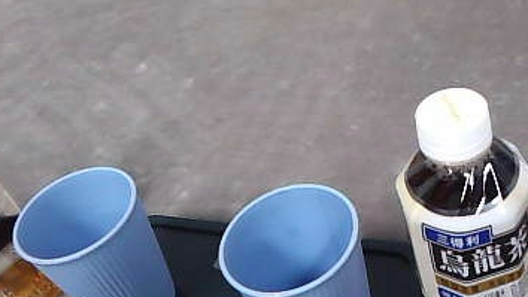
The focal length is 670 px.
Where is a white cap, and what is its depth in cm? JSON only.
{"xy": [452, 118], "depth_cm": 27.7}
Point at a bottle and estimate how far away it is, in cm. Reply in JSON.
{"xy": [466, 188], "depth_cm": 28.5}
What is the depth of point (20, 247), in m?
0.43
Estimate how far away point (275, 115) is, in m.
0.64
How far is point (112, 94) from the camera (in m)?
0.73
